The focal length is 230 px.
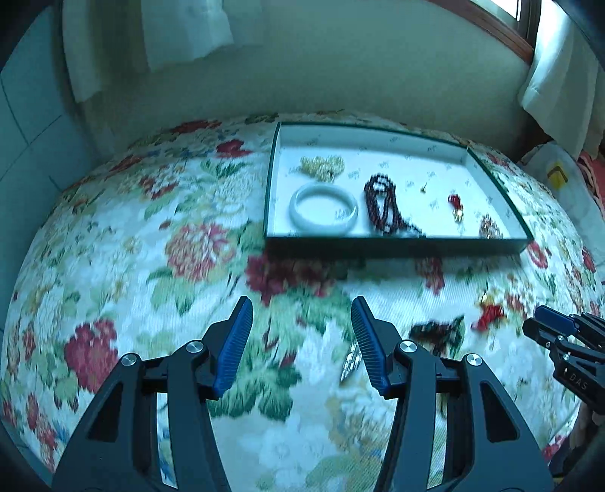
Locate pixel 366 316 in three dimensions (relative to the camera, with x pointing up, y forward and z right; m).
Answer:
(-0.032, 0.099, 0.029)

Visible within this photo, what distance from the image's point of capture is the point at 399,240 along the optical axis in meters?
0.180

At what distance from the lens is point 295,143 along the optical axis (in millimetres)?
323

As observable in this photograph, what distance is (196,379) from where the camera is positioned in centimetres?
6.1

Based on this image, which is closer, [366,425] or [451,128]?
[366,425]

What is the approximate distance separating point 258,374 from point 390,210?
20.6cm

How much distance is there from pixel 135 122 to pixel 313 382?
0.679 m

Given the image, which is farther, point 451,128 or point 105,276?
point 451,128

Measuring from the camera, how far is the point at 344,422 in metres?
0.124

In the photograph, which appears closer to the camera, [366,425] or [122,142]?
[366,425]

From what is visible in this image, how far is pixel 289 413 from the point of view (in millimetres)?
128

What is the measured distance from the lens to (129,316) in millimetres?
159

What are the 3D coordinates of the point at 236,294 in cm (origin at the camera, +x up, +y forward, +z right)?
(-4.0, 18.2, -5.4)

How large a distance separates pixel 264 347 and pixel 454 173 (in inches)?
14.61

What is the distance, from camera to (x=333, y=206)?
0.244 metres

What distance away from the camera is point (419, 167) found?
308mm

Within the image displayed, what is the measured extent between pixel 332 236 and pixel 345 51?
1.562 ft

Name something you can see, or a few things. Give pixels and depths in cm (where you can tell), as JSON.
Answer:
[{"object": "white bag", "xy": [560, 178]}, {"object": "white bangle", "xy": [323, 208]}, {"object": "dark green tray", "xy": [397, 248], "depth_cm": 19.1}, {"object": "dark bead necklace", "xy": [380, 206]}]
